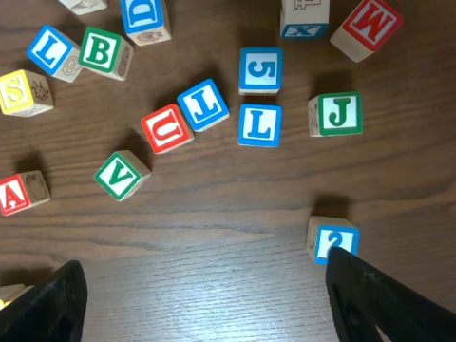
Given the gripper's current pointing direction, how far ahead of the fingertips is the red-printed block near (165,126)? 15.6 centimeters forward.
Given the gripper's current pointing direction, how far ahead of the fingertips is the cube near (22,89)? 17.9 centimeters forward.
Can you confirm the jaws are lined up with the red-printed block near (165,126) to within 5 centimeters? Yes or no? yes
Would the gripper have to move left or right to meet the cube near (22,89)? I'd say left.
